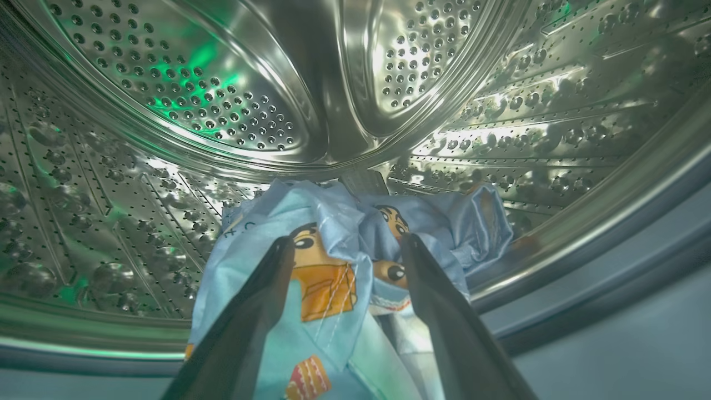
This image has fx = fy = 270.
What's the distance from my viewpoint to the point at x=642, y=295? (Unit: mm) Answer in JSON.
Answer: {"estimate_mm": 88}
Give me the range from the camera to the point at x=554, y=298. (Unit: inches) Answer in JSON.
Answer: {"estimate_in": 4.1}
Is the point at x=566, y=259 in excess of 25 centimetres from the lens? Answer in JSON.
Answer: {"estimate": false}
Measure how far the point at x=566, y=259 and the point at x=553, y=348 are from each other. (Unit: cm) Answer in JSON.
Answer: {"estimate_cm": 3.7}
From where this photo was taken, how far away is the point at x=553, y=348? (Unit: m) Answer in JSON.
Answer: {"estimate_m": 0.097}
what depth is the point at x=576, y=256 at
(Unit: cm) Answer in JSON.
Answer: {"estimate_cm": 11.1}
